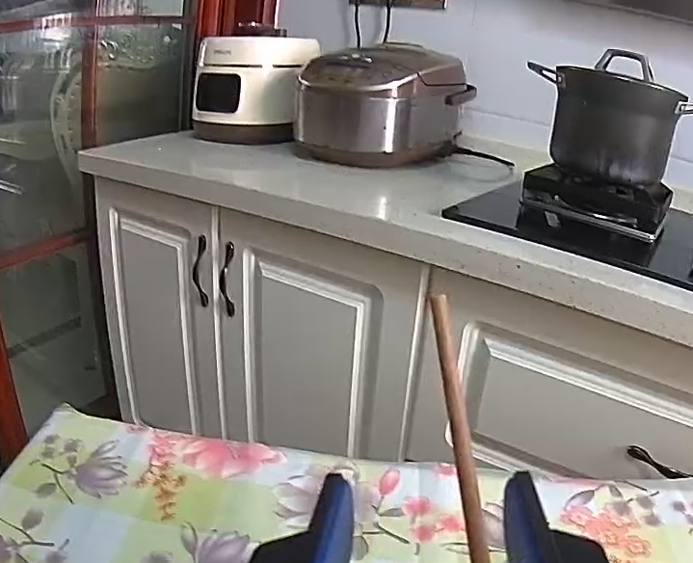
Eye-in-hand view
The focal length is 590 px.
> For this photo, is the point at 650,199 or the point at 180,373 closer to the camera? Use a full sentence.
The point at 650,199 and the point at 180,373 differ in depth, and the closer of them is the point at 650,199.
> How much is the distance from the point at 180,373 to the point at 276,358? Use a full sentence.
The straight-line distance between the point at 180,373 and the point at 276,358 is 0.285 metres.
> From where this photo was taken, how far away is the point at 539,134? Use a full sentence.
The point at 539,134 appears at a camera distance of 1.188 metres.
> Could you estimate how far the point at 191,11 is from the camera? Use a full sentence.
The point at 191,11 has a depth from the camera of 1.418 metres.
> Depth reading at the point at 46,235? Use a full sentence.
From the viewpoint of this photo, the point at 46,235 is 1.292 metres away.
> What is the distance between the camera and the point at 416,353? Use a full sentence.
Looking through the camera, the point at 416,353 is about 0.811 metres away.
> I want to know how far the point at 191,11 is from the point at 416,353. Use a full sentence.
The point at 416,353 lies at a distance from the point at 191,11 of about 1.136 metres.
